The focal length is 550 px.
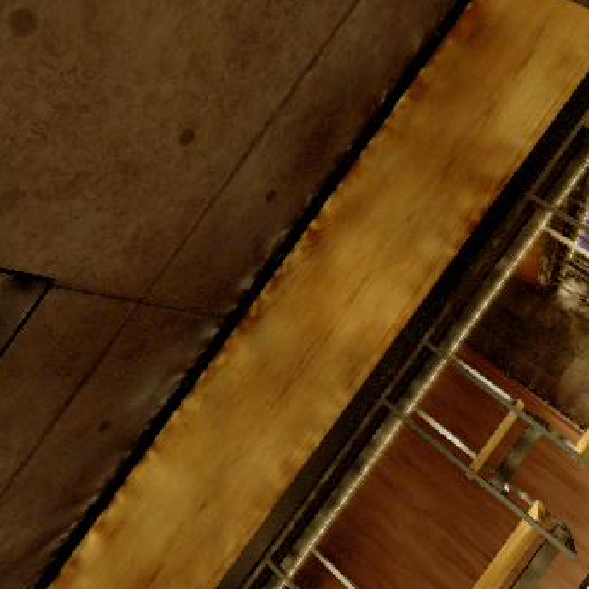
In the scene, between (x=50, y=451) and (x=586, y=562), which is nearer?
(x=50, y=451)

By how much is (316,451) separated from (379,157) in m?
1.72

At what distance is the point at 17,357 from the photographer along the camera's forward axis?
233cm

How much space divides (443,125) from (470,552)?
4.06 meters

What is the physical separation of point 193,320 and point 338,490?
4.31 feet

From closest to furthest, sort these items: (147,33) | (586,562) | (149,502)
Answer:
(147,33)
(149,502)
(586,562)

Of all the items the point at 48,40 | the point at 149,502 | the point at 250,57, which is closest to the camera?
the point at 48,40

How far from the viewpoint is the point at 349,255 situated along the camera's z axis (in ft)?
10.4

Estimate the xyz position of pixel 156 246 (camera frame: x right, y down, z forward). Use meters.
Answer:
(-0.59, -0.22, 2.51)

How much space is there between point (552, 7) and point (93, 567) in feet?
14.0

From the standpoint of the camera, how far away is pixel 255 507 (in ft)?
10.5

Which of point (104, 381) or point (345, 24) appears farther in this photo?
point (104, 381)

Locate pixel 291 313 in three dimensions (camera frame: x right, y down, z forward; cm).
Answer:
(0, 10, 327)

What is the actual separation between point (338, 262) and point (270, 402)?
0.90 metres

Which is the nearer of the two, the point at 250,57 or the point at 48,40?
the point at 48,40

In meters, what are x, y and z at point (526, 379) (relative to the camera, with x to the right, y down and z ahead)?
(3.88, 1.41, 8.69)

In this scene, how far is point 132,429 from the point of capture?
3.35 metres

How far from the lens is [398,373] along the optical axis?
3011 mm

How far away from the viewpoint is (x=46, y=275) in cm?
217

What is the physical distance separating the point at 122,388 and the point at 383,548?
3.61 meters

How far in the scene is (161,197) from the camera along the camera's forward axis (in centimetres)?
234

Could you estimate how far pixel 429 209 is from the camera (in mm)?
3017

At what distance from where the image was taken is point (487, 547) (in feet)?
16.5
